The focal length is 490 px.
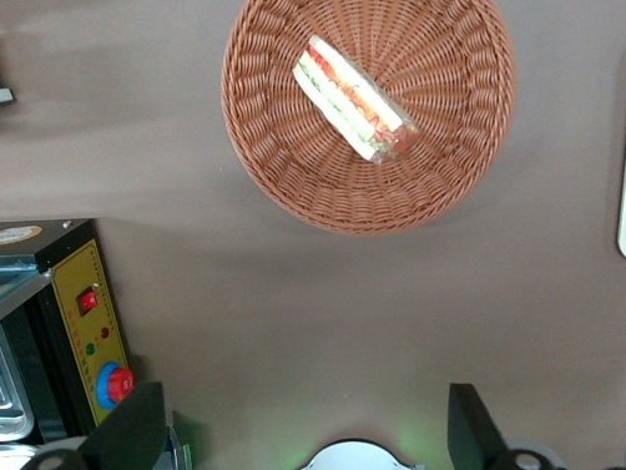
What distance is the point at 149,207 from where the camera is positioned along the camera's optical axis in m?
0.61

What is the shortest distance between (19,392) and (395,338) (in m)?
0.46

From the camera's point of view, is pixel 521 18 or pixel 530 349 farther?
pixel 530 349

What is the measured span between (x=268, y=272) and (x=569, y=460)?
0.53 metres

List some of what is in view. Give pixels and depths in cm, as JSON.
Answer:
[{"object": "red button", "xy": [115, 383], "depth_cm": 63.8}]

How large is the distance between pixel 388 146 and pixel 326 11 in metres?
0.18

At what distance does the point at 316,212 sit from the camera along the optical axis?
21.19 inches

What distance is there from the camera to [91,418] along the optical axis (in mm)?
599

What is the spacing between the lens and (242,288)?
2.097ft

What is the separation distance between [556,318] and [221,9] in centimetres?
54.9

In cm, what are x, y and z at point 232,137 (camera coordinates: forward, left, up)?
(51.2, 8.3, 10.2)

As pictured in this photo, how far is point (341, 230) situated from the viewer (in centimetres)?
53.5

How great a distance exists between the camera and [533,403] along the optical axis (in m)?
0.66

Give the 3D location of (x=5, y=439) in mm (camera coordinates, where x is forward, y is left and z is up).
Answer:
(617, 375, -251)

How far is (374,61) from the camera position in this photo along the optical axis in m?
0.51

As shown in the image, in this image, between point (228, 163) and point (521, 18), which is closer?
point (521, 18)

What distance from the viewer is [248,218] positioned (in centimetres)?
60.3
